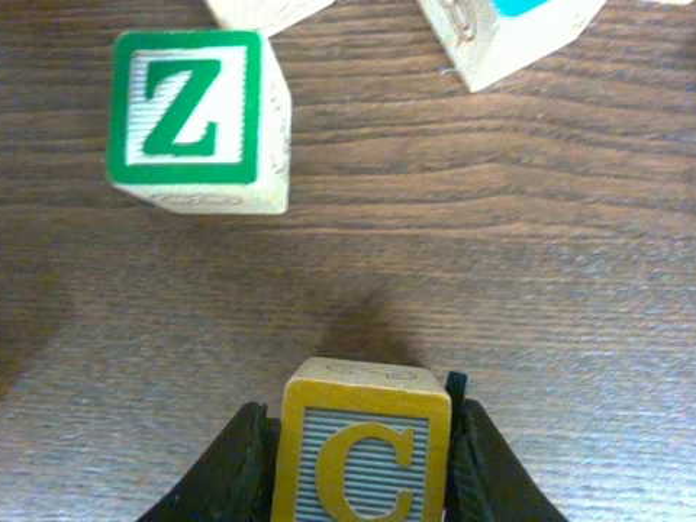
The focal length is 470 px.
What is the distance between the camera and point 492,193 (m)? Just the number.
0.115

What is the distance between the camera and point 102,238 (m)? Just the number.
0.118

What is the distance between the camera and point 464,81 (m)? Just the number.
0.117

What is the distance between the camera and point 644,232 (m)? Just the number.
0.113

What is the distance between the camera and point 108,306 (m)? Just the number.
0.117

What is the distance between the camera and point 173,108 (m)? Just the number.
0.088

